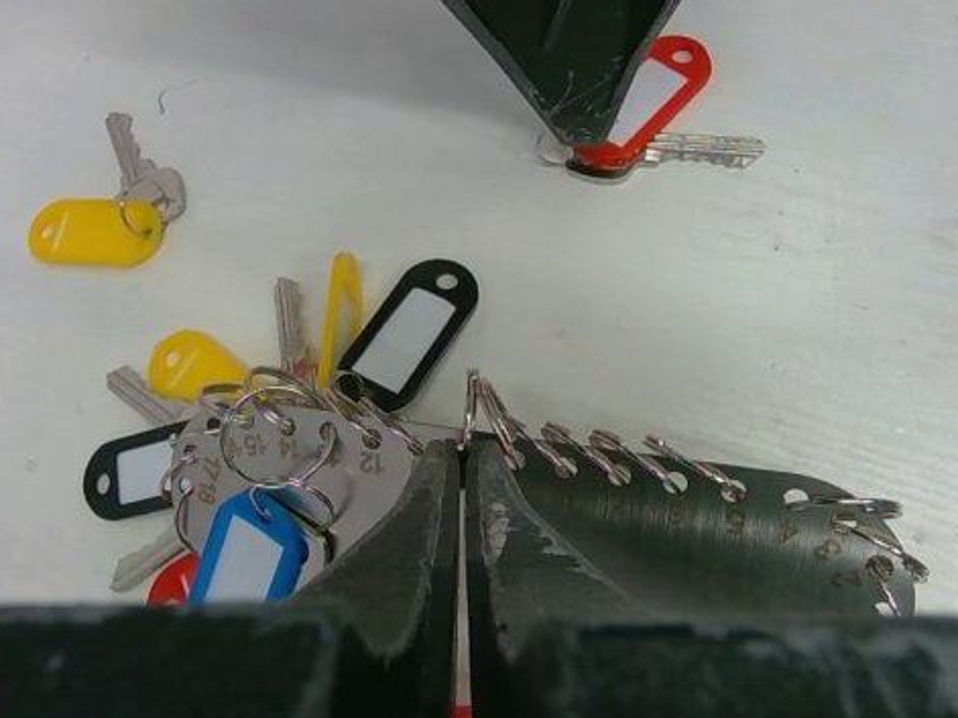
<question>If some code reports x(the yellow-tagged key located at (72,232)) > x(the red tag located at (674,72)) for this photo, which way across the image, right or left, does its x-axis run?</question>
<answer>Left</answer>
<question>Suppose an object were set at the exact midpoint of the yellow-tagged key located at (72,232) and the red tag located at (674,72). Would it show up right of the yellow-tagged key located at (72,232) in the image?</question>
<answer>Yes</answer>
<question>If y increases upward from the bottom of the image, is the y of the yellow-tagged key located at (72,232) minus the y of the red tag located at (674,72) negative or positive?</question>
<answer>Negative</answer>
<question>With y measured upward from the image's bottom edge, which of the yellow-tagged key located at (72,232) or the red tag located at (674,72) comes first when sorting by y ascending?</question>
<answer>The yellow-tagged key</answer>
